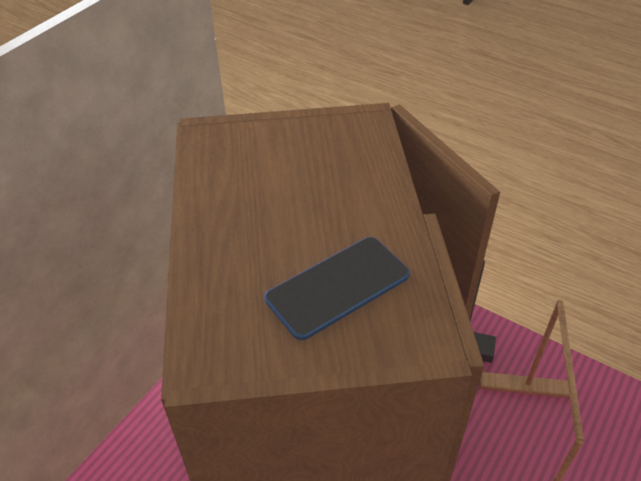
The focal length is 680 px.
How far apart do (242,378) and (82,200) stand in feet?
2.081

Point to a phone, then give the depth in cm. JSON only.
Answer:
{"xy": [336, 288], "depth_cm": 68.7}

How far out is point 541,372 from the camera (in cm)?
119.4

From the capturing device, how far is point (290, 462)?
712 mm

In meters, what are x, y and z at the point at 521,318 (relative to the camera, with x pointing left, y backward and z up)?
(-0.638, -2.157, -0.249)

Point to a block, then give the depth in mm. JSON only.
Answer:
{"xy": [485, 345], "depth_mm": 1208}

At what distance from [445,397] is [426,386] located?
30 mm

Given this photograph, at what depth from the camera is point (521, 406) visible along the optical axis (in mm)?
1149

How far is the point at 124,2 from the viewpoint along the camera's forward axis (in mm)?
1041

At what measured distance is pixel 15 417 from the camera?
120.9 cm

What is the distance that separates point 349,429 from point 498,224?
189.2 cm

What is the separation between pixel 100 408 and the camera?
142.4 cm

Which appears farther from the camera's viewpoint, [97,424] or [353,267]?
[97,424]

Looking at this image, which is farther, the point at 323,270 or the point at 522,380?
the point at 522,380

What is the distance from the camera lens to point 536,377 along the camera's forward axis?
1.172 metres

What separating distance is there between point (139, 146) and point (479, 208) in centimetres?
65.1

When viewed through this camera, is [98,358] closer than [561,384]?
No

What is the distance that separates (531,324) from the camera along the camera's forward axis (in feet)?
7.025

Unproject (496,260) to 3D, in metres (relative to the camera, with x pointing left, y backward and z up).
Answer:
(-0.604, -2.327, -0.067)
